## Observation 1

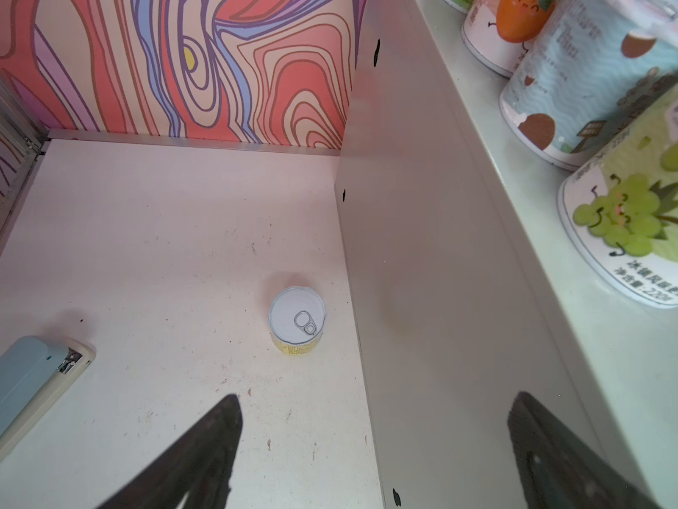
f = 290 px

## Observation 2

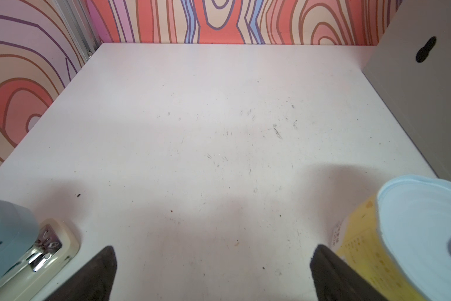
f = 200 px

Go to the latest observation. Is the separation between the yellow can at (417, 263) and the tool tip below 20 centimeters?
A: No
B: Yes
B: Yes
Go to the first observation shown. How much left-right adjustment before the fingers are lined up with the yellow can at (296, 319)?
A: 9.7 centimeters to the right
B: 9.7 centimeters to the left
B: 9.7 centimeters to the left
